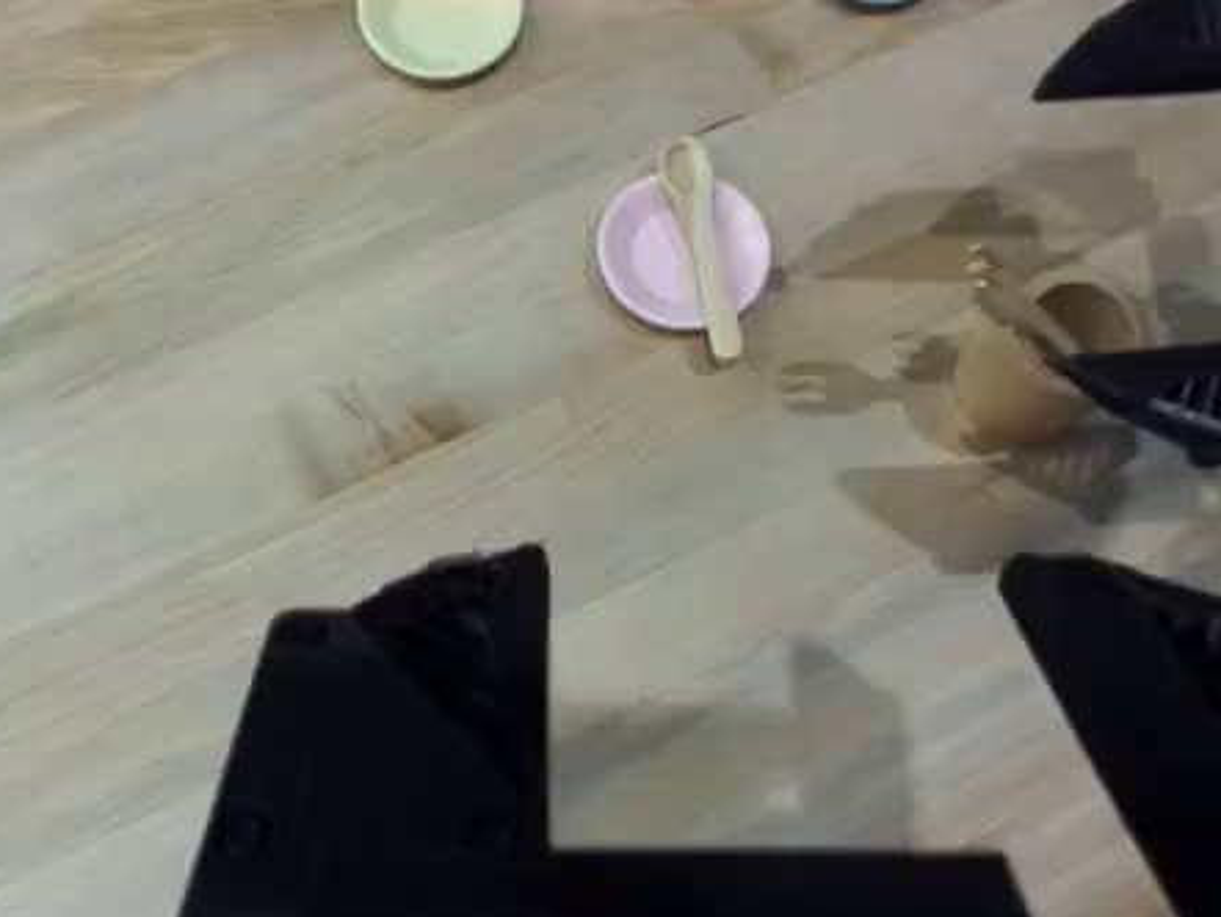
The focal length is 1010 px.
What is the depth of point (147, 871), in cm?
39.9
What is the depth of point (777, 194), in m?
0.481
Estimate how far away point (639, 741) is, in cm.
41.7
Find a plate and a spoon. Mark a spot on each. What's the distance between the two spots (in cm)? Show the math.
Plate: pixel (440, 40), depth ≈ 49.2 cm
Spoon: pixel (686, 167), depth ≈ 46.4 cm
Difference across the image ≈ 13.7 cm
Depth difference = 49.2 - 46.4 = 2.8 cm
Distance = √(difference across the image² + depth difference²) = √(13.7² + 2.8²) = 14.0 cm
